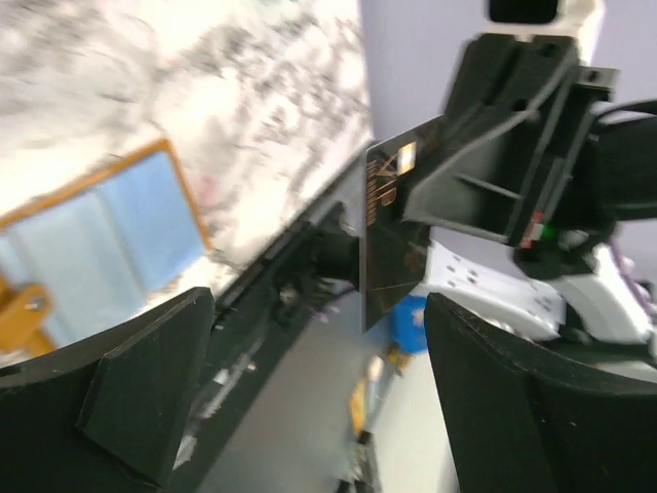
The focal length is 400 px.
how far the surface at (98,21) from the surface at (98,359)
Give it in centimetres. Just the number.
26.5
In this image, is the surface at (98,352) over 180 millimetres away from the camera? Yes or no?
no
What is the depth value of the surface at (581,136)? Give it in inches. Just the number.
8.0
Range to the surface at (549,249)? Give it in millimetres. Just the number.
303
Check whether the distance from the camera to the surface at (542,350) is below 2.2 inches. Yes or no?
no
